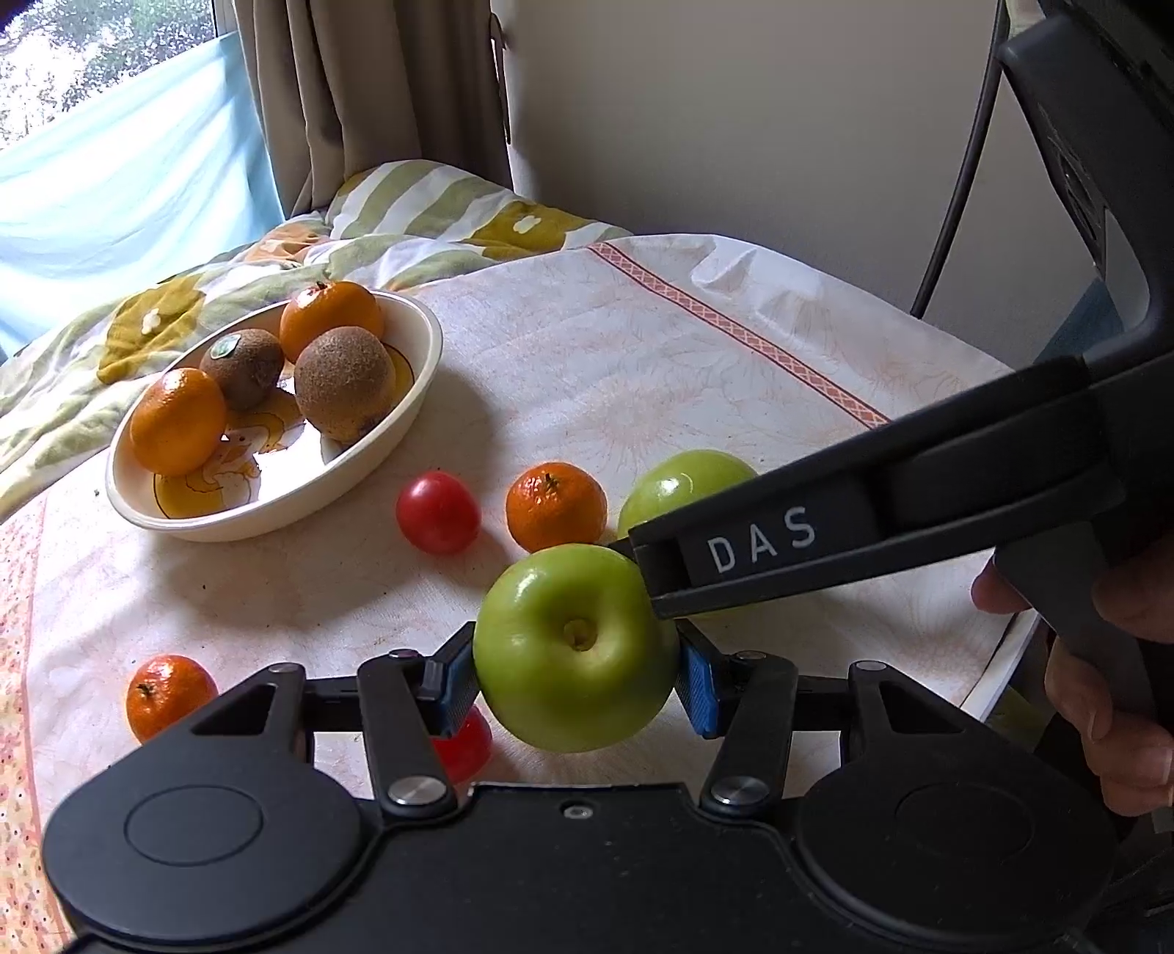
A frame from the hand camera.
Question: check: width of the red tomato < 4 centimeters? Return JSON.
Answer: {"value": true}

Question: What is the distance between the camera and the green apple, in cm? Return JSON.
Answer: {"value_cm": 12}

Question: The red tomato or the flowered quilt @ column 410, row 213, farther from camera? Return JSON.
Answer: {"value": "flowered quilt"}

